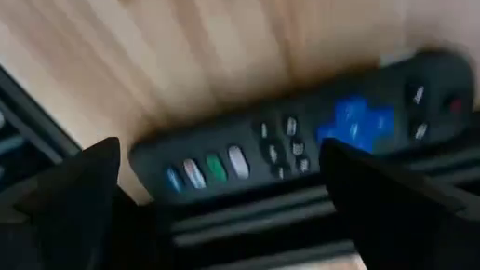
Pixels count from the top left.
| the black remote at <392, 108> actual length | 15.4 cm |
